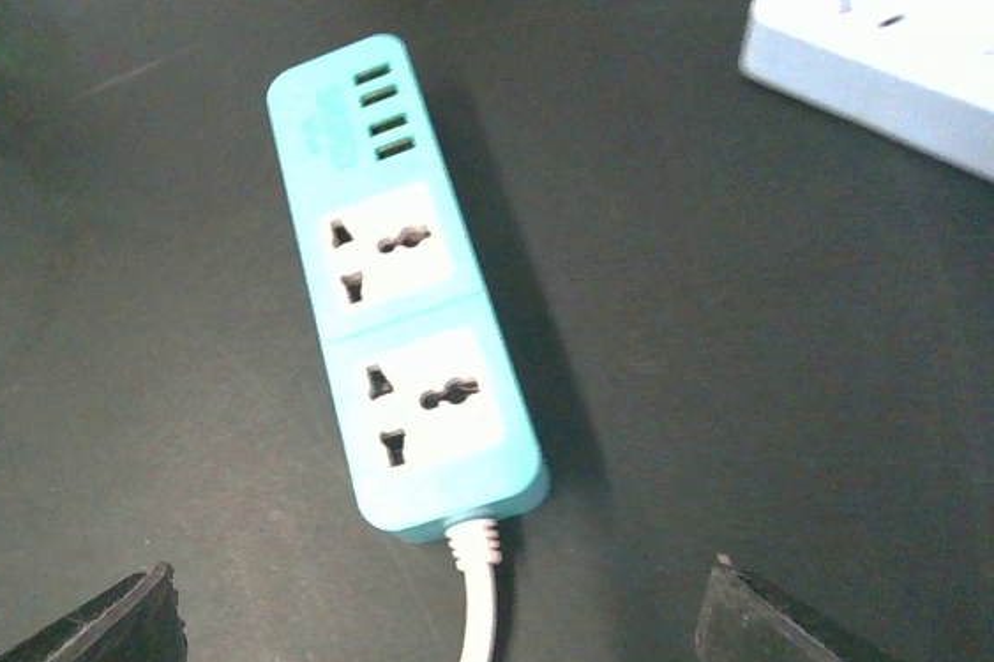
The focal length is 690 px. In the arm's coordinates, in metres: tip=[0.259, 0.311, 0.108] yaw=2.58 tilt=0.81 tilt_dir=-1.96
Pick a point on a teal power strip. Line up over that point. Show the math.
Teal power strip: at (403, 286)
Where the gripper would land: (508, 609)
Gap right in the picture ≈ -0.024 m
Gap up in the picture ≈ 0.087 m
Picture right, in the arm's axes = (cos(yaw), sin(yaw)) = (cos(2.58), sin(2.58)) = (-0.846, 0.533)
Picture up, in the arm's axes = (-sin(yaw), cos(yaw)) = (-0.533, -0.846)
Move = gap right * picture right + gap up * picture up = -0.024 * (-0.846, 0.533) + 0.087 * (-0.533, -0.846) = (-0.026, -0.086) m
Goal = tip + move = (0.259, 0.311) + (-0.026, -0.086) = (0.233, 0.225) m
Distance to move = sqrt((-0.026)^2 + (-0.086)^2) = 0.090 m
Lined up before the move (within 0.02 m)? 0.090 >= 0.02, so no
